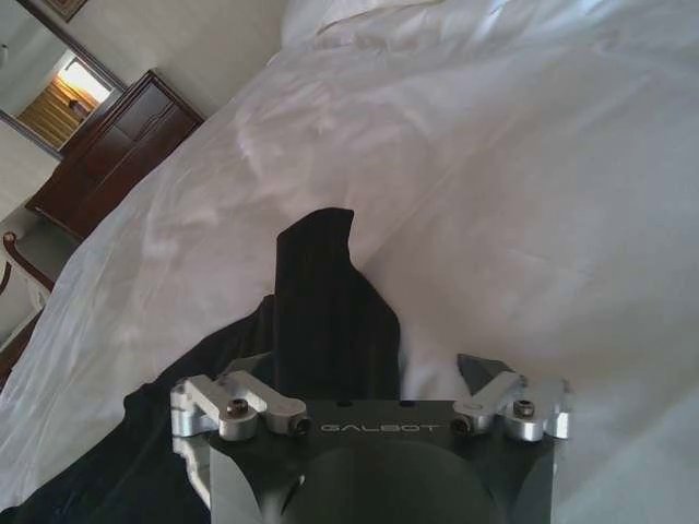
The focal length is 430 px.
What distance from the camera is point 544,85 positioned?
0.295 metres

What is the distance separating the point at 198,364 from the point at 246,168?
1.149ft

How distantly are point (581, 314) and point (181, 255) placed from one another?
52.6 centimetres

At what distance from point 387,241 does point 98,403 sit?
0.381m

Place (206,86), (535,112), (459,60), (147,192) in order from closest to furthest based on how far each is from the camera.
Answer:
1. (535,112)
2. (459,60)
3. (147,192)
4. (206,86)

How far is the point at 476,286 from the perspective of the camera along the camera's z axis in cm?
22.5

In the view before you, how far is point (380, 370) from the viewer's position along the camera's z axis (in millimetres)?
227

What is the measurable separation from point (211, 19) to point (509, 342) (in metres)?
3.277

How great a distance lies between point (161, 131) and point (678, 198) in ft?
9.442

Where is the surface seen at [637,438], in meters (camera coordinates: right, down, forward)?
(0.098, 0.058, 0.142)

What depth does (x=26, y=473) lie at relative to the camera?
46.4 cm

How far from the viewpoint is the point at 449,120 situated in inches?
14.18

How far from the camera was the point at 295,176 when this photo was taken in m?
0.506

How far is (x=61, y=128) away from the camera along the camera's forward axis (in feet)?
9.224

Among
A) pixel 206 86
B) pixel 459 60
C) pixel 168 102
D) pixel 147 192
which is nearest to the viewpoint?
pixel 459 60

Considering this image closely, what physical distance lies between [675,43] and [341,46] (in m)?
0.697

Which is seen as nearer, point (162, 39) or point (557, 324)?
point (557, 324)

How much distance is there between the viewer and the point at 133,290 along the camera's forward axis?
0.658m

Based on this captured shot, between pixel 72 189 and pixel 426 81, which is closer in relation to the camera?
pixel 426 81

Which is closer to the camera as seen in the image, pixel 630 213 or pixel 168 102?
pixel 630 213

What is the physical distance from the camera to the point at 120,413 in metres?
0.428

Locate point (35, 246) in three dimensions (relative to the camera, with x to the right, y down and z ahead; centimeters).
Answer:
(-186.6, -11.3, 256.3)

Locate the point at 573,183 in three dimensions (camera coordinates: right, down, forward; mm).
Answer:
(117, -41, 217)
